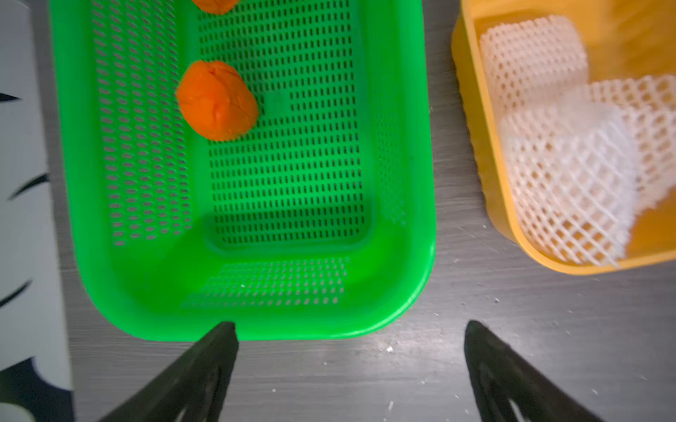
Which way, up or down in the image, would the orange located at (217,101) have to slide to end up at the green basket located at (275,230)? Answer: Down
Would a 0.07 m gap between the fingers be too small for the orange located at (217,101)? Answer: No
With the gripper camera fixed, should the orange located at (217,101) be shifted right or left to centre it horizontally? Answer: Right
